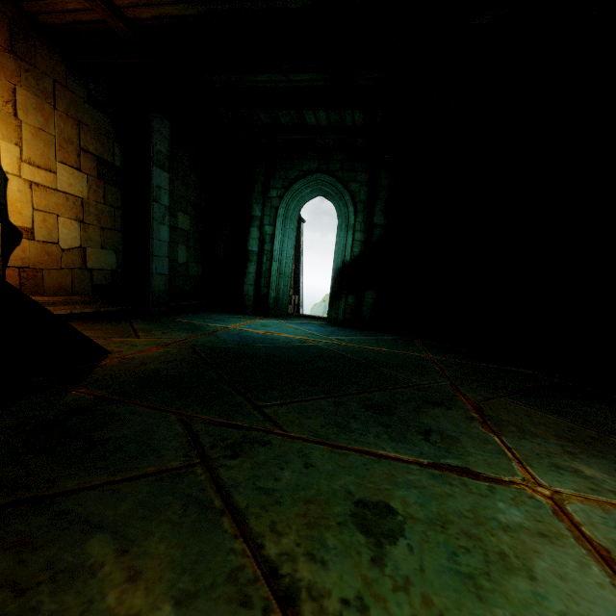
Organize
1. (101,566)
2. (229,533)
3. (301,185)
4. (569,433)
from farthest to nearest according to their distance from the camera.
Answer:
(301,185)
(569,433)
(229,533)
(101,566)

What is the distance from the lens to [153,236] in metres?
7.30

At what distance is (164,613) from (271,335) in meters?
5.43

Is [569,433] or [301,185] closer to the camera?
[569,433]

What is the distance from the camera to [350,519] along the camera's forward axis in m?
1.60

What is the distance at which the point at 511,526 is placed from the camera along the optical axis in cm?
167

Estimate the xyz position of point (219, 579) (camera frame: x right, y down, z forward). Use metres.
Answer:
(-0.35, 1.07, 1.21)

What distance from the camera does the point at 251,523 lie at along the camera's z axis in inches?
59.2

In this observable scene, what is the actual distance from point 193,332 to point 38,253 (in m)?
2.88

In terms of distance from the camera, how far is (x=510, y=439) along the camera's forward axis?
2.75 meters

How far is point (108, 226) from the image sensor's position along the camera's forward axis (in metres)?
6.65

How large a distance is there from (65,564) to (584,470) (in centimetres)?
327

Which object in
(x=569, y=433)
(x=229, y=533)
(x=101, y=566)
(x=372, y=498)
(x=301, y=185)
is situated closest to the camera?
(x=101, y=566)

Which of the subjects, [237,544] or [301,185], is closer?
[237,544]

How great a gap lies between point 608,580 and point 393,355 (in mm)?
4388

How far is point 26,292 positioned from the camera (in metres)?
5.12

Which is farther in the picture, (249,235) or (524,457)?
(249,235)

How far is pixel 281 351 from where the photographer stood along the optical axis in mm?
5102

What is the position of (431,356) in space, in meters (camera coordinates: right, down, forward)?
(2.44, 0.96, 6.09)

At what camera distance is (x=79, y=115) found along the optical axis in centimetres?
592

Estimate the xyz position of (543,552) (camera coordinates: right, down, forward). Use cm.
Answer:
(116, 120, 151)

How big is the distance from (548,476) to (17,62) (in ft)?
28.0

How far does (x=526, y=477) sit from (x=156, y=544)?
7.69 feet
